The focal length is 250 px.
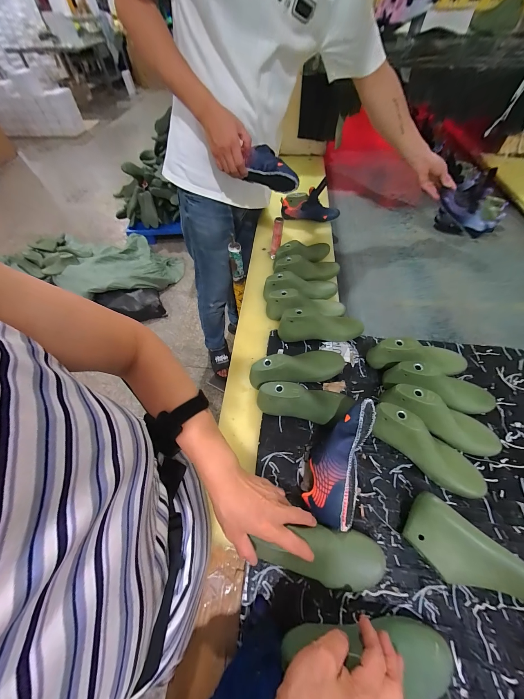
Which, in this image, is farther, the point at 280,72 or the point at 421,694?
the point at 280,72

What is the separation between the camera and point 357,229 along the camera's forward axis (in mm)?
1073

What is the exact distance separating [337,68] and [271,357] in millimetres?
946

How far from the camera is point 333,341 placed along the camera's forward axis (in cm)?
60.8

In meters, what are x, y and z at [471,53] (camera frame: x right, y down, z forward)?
(0.946, -1.338, 1.151)

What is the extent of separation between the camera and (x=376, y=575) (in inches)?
14.16

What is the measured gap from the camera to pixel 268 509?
321 millimetres

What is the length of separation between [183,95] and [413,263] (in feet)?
2.75

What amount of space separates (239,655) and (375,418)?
1.233 ft

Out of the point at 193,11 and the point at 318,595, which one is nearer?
the point at 318,595

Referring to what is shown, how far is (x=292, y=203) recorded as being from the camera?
3.054ft

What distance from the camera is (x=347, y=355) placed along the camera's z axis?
0.59m

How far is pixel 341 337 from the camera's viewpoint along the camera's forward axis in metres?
0.60

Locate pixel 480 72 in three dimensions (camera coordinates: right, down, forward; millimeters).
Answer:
(1019, -1290, 1186)

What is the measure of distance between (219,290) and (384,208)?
80.4cm

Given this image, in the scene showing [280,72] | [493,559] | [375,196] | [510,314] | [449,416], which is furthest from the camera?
[375,196]

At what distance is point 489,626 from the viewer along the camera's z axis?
34.1 centimetres

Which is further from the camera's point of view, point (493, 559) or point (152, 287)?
point (152, 287)

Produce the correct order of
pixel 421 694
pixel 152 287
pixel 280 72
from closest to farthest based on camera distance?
pixel 421 694 < pixel 280 72 < pixel 152 287

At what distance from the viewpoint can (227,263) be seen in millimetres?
903

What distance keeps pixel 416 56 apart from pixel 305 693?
1958 millimetres

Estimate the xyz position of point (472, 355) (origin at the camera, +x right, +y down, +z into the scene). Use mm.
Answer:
(496, 15, 599)

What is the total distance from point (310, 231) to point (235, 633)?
3.310 feet
